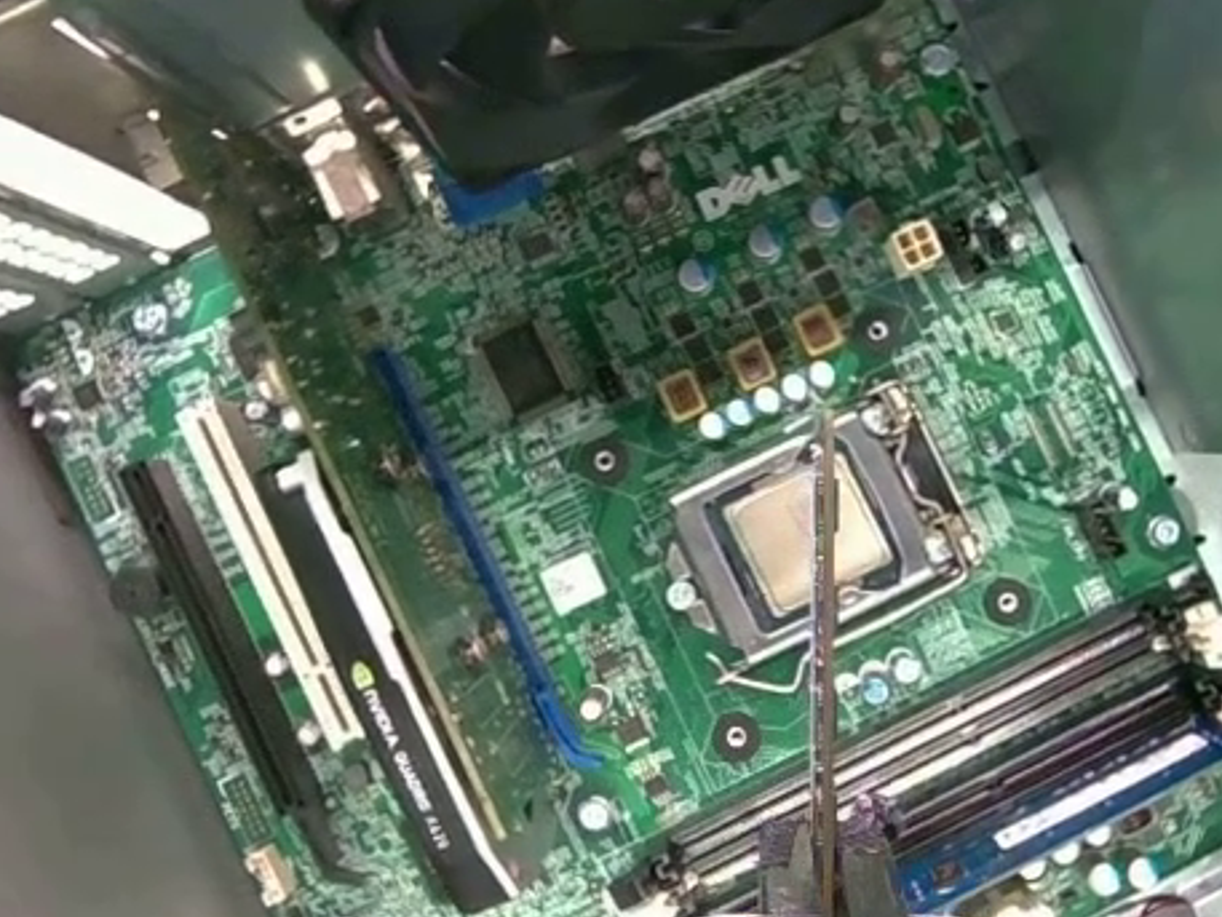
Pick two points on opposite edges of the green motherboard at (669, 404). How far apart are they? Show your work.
Real span ≈ 24.4 cm
Opposite edges: (146, 643), (1046, 232)
Span in the image = √((1046 − 146)² + (643 − 232)²) = 989 px
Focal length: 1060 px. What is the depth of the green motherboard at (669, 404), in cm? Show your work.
Distance = focal length × real span ÷ span in the image = 1060 × 24.4 ÷ 989 = 26.2 cm
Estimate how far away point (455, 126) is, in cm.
18.7
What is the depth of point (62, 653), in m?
0.235
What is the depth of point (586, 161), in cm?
26.0
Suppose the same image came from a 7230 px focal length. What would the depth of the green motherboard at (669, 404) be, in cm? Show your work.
Distance = focal length × real span ÷ span in the image = 7230 × 24.4 ÷ 989 = 178.4 cm
